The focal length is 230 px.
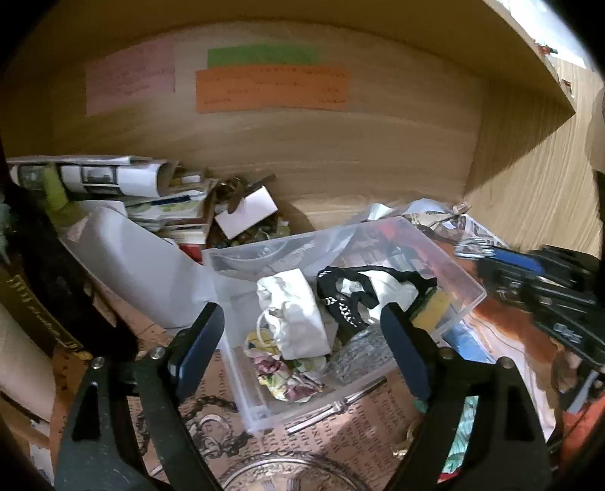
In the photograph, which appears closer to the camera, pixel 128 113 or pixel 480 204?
pixel 128 113

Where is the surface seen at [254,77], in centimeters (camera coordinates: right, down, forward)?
(-6.1, -21.2, 23.5)

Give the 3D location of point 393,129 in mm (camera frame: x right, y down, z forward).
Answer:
(147, -185, 320)

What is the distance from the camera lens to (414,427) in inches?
5.65

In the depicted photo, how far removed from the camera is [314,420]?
159 mm

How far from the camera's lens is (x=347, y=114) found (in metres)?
0.29

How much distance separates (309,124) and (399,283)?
0.24m

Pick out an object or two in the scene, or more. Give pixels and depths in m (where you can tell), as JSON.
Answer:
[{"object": "white pouch", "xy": [295, 317], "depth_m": 0.181}, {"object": "black-and-white cord", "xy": [340, 302]}, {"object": "clear bin", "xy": [469, 298]}, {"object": "floral cloth", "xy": [287, 378], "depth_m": 0.167}]

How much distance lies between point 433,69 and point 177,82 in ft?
1.27

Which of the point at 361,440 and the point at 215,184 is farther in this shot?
the point at 215,184

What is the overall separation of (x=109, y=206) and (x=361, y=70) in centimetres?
34.9

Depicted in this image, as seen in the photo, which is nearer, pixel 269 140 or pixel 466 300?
pixel 466 300

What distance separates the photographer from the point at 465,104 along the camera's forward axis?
0.30 metres

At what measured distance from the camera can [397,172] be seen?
0.37 metres

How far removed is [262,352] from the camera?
18.4cm

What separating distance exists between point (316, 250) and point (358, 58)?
0.28 meters

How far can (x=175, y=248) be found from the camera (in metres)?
0.21

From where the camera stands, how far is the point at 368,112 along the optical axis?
0.30 meters
